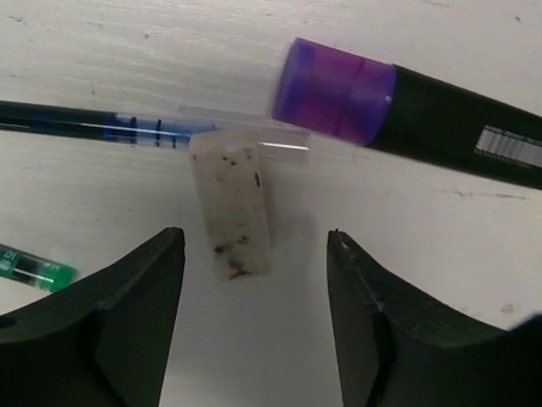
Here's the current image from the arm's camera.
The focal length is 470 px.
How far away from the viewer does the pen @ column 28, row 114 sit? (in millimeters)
around 146 mm
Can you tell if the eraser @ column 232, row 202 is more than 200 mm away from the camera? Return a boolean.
false
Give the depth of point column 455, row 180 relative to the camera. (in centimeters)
around 17.3 cm
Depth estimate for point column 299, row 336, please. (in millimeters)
around 194 mm
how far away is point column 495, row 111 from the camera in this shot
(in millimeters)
around 153 mm
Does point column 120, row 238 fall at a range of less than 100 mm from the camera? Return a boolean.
false
